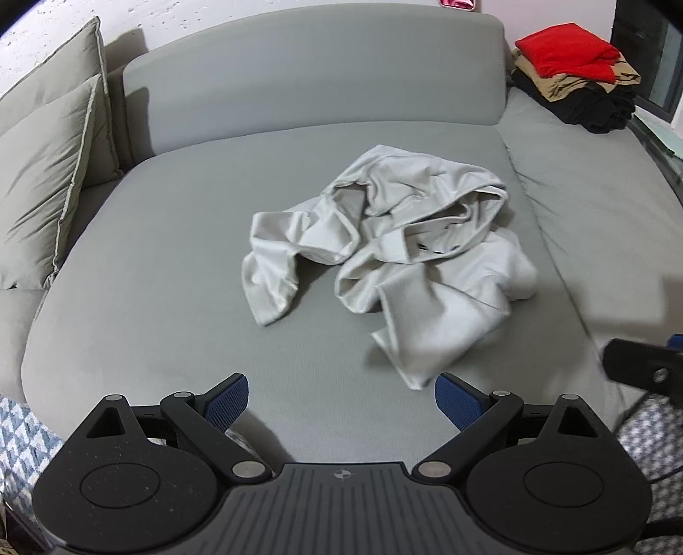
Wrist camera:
Query: Does the surface at (88, 402) lie beyond 4 in of the camera?
Result: yep
Query: Say how far the surface at (569, 294) is from the surface at (453, 352). Use inches.
Result: 6.6 in
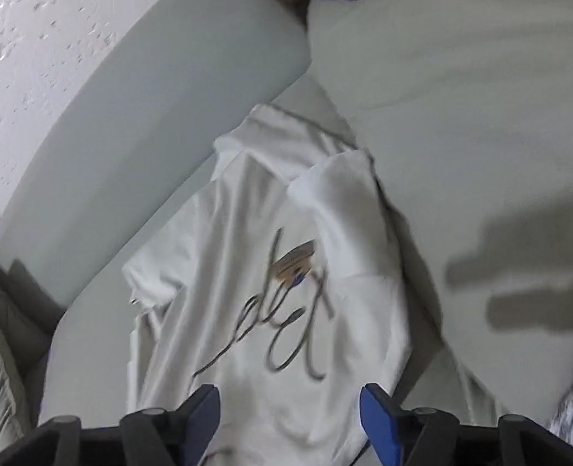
Query: Does the surface at (465, 42) lie beyond 4 in of the camera?
Result: yep
Query: Say how far the surface at (377, 256) is from the surface at (334, 375). Use inches.
Result: 3.5 in
